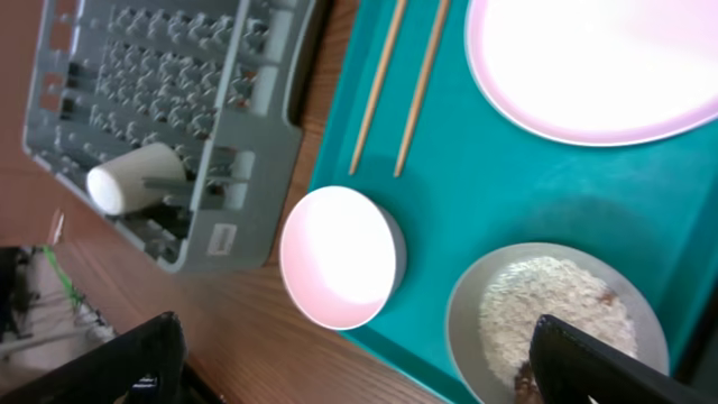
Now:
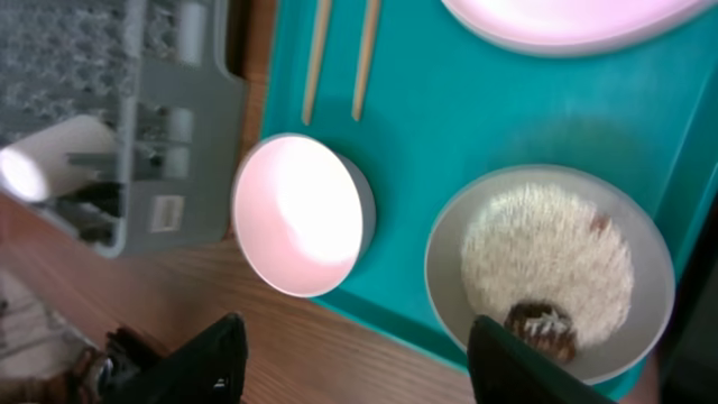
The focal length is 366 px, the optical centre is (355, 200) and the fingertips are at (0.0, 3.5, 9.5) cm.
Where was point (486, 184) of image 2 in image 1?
[508, 251]
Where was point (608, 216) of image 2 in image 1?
[615, 294]
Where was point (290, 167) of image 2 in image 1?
[333, 211]
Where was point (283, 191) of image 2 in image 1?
[325, 231]
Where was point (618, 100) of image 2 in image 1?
[630, 190]
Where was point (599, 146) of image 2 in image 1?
[611, 230]
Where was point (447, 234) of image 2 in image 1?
[470, 289]
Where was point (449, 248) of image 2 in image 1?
[470, 302]
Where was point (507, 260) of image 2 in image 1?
[522, 319]
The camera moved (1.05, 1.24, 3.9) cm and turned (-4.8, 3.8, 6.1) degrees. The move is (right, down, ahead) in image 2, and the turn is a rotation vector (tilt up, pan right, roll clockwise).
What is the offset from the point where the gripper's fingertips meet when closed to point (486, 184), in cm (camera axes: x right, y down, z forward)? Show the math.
Match in image 1: (508, 251)
Lens distortion: small
With the camera's turn undone = (508, 251) rotated by (4.8, -3.8, -6.1) degrees = (482, 204)
Disparity in y = 204 - 184 = 20 px
Pixels from centre = 204 - 200 = 4 px
Depth = (focal length * move down - pixels from centre * move ahead) / disparity = (366 * 1.24 - 4 * 3.9) / 20 = (453.84 - 15.6) / 20 = 438.24 / 20 = 21.9 cm
Right of the camera = (x - centre x) * depth / focal length = (486 - 355) * 21.9 / 366 = 7.8 cm
Down from the camera = (y - centre y) * depth / focal length = (184 - 200) * 21.9 / 366 = -1.0 cm
Offset = (right, down, depth) - fingertips = (7.8, -1.0, 21.9) - (0.0, 3.5, 9.5) = (7.8, -4.5, 12.4) cm
Between the fingers? no
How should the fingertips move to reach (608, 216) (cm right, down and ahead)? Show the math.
Match in image 1: (615, 294)
Lens distortion: small
With the camera's turn undone = (615, 294) rotated by (4.8, -3.8, -6.1) degrees = (583, 234)
Disparity in x = 583 - 608 = -25 px
Pixels from centre = 583 - 355 = 228 px
Depth = (focal length * move right - pixels from centre * move ahead) / disparity = (366 * 1.05 - 228 * 3.9) / (-25) = (384.3 - 889.2) / (-25) = -504.9 / (-25) = 20.2 cm
Right of the camera = (x - centre x) * depth / focal length = (608 - 355) * 20.2 / 366 = 14.0 cm
Down from the camera = (y - centre y) * depth / focal length = (216 - 200) * 20.2 / 366 = 0.9 cm
Offset = (right, down, depth) - fingertips = (14.0, 0.9, 20.2) - (0.0, 3.5, 9.5) = (14.0, -2.6, 10.7) cm
Between the fingers? no
